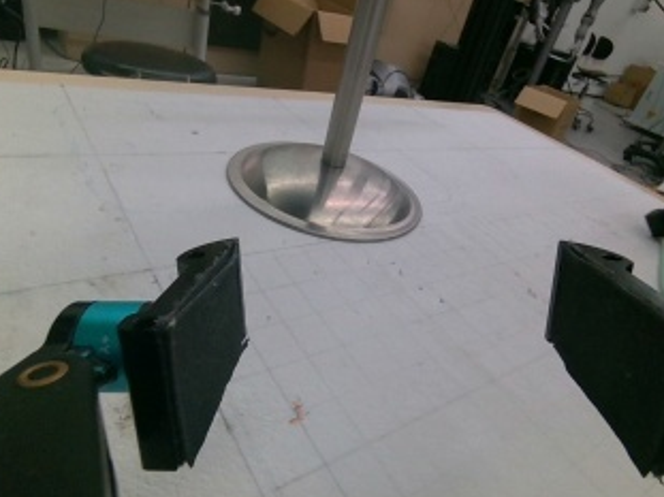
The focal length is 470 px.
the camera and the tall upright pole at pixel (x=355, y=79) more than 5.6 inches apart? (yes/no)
yes
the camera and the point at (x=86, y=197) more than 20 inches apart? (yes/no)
no
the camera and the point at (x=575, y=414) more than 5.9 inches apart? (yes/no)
yes
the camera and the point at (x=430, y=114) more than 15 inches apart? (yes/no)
yes
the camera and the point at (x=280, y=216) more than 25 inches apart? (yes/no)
no
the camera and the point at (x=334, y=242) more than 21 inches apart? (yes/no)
no
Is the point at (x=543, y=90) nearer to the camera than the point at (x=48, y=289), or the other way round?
I'd say the point at (x=48, y=289).
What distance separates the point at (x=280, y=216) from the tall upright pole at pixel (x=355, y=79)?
I'd say 4.1 inches.
